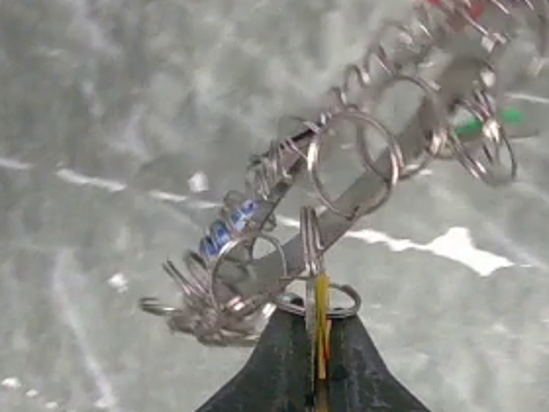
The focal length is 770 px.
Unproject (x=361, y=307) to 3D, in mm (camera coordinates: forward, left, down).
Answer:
(364, -42, 48)

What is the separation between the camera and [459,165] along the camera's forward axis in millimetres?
359

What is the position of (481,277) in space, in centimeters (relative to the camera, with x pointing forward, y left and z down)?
(36.3, -10.0, 3.4)

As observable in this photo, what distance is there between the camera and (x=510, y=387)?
0.367m

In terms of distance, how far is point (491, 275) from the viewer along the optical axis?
363 millimetres

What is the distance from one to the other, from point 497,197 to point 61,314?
0.697 feet

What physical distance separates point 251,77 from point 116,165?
7.4 cm

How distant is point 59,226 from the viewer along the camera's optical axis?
1.189ft

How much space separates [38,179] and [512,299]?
231 mm

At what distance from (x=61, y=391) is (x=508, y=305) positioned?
0.217 metres

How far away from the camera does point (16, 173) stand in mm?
361

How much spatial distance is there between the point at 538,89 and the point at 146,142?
0.185 meters

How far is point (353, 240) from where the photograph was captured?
363 mm

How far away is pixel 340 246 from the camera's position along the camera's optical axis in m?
0.363

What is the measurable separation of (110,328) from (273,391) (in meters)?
0.277

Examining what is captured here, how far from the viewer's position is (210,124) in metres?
0.359

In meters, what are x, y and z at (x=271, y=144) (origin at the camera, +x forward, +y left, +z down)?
(0.358, 0.001, -0.028)

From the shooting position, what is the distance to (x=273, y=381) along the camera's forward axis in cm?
10.5
